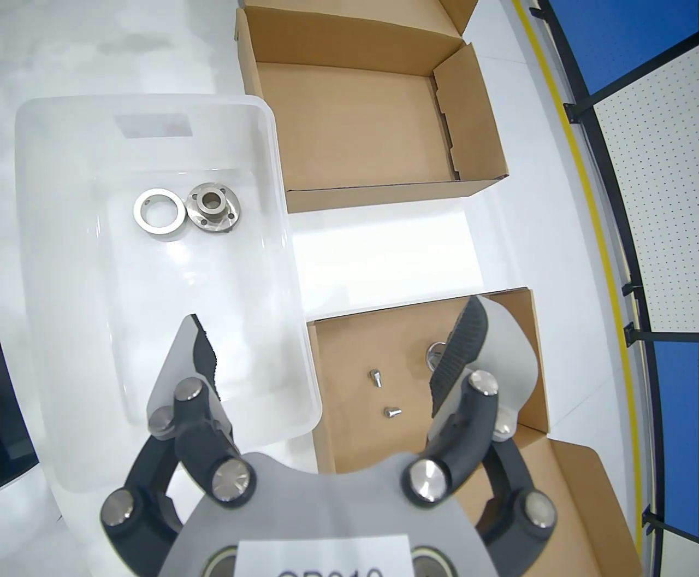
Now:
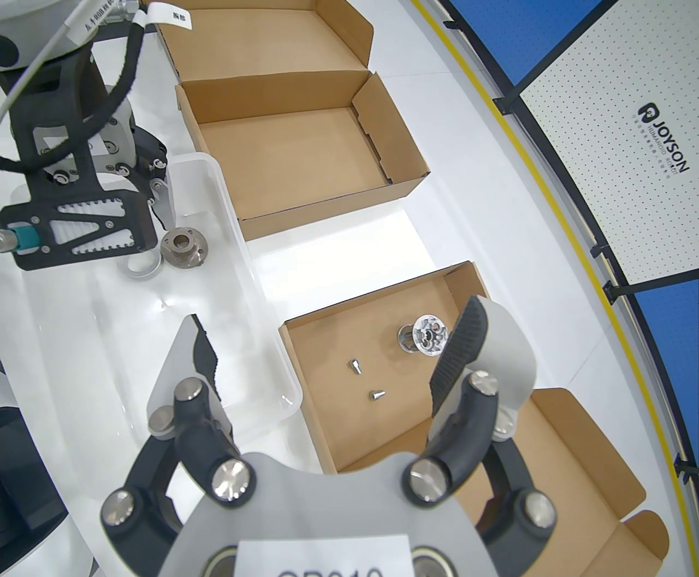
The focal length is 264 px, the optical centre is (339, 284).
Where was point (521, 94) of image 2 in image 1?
[595, 105]
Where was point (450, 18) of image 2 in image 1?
[537, 6]
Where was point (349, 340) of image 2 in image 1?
[376, 348]
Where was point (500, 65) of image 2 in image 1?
[580, 69]
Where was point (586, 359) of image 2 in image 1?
[588, 397]
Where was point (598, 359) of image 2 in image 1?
[599, 399]
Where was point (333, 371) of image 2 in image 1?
[352, 379]
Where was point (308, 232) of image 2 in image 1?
[354, 216]
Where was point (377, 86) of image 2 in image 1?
[468, 60]
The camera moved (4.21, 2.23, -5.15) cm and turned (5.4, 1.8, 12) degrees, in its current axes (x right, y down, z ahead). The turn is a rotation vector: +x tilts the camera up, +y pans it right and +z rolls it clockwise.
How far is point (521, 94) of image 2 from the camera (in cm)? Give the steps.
Match in image 1: (595, 105)
Lens distortion: too large to triangulate
Depth by eye ~ 158.3 cm
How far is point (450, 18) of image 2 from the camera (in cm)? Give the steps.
Match in image 1: (537, 6)
Lens distortion: too large to triangulate
Depth by eye ~ 171.4 cm
